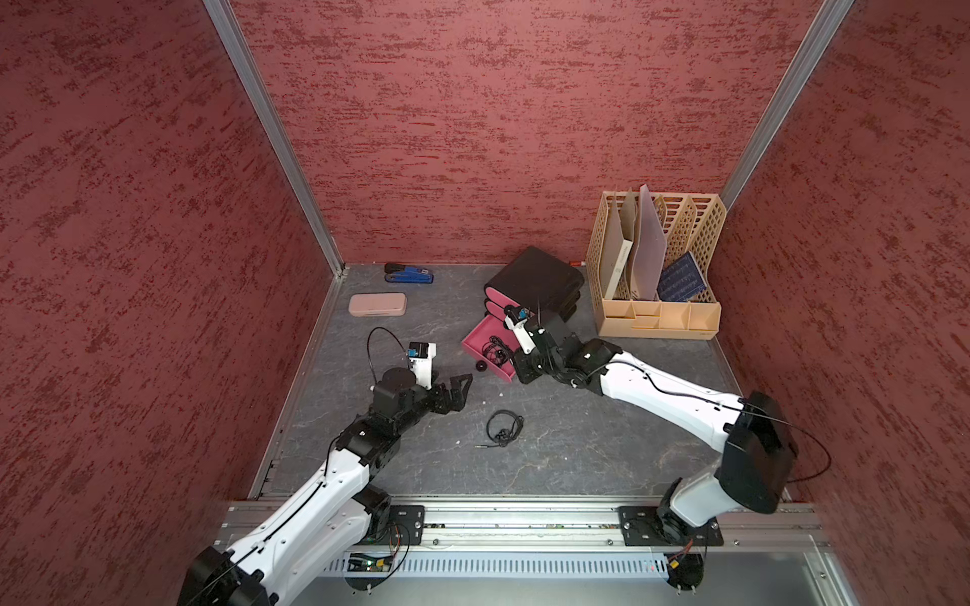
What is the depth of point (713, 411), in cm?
46.5
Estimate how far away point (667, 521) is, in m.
0.659
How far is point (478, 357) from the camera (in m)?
0.972
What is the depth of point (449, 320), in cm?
110.0
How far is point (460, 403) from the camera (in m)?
0.723
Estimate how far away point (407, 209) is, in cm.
109.7
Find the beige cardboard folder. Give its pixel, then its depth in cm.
(616, 254), 91.2 cm
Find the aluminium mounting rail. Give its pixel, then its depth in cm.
(462, 527), 76.8 cm
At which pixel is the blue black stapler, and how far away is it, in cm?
(395, 272), 118.7 cm
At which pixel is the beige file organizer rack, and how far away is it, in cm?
(649, 258), 103.3 cm
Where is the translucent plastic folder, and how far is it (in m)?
(651, 244), 1.013 m
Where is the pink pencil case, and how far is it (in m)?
(361, 304), 1.108 m
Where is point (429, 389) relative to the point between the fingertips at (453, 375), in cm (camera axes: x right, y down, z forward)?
-3.6, 0.7, -9.7
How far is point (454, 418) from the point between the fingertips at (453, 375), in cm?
15.2
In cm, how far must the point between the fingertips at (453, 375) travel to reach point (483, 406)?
16.1
